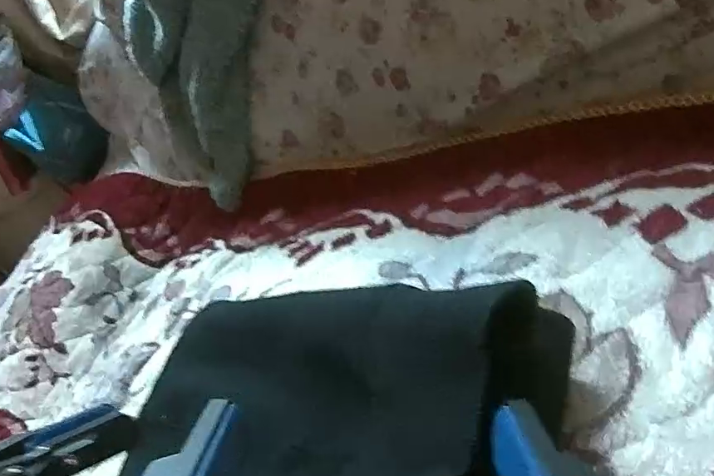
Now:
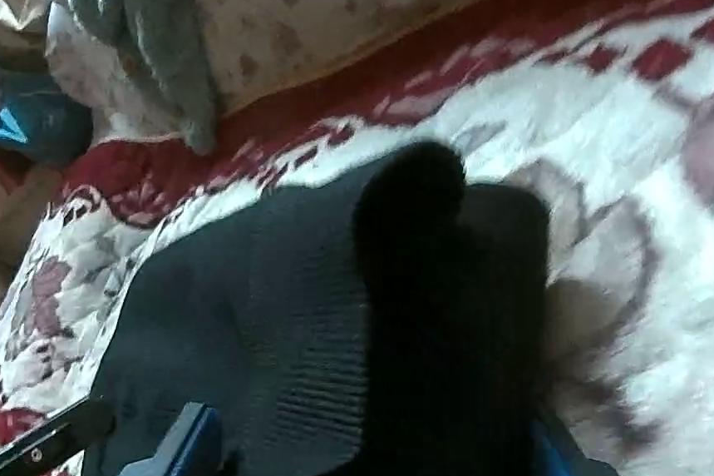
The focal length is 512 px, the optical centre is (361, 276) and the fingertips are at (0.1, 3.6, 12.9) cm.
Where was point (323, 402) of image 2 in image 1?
[433, 448]
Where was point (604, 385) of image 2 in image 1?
[597, 453]
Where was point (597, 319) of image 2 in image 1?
[594, 409]
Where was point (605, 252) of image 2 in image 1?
[604, 365]
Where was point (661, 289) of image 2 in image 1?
[639, 394]
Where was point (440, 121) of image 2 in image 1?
[477, 240]
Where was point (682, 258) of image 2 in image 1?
[657, 375]
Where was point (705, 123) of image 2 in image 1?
[686, 281]
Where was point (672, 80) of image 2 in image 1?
[667, 243]
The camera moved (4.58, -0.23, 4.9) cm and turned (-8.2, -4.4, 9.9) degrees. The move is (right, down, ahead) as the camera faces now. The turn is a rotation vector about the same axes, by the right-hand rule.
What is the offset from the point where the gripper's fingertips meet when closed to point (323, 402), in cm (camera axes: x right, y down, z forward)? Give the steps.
Match in image 1: (433, 448)
Lens distortion: small
Without the rotation = (433, 448) rotated by (8.2, 4.4, -9.9) degrees = (492, 354)
Parallax in x = 492 − 323 = 169 px
Pixels from centre = 492 − 361 = 131 px
Depth = (focal length × move right − pixels from centre × move ahead) ÷ parallax = (512 × 4.58 − 131 × 4.9) ÷ 169 = (2344.96 − 641.9) ÷ 169 = 1703.06 ÷ 169 = 10.1 cm
Right of the camera = (x − centre x) × depth ÷ focal length = (323 − 361) × 10.1 ÷ 512 = -0.7 cm
Down from the camera = (y − centre y) × depth ÷ focal length = (402 − 276) × 10.1 ÷ 512 = 2.5 cm
Offset = (right, down, depth) − fingertips = (-0.7, 2.5, 10.1) − (0.1, 3.6, 12.9) = (-0.8, -1.1, -2.8) cm
Between the fingers? maybe
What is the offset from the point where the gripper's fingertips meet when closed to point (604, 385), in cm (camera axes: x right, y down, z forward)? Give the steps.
Match in image 1: (597, 453)
Lens distortion: too large to triangulate
Estimated depth ≈ 11.1 cm
Right of the camera ≈ 5.8 cm
Down from the camera ≈ 2.6 cm
Offset = (right, down, depth) − fingertips = (5.8, 2.6, 11.1) − (0.1, 3.6, 12.9) = (5.7, -1.0, -1.8) cm
Between the fingers? no
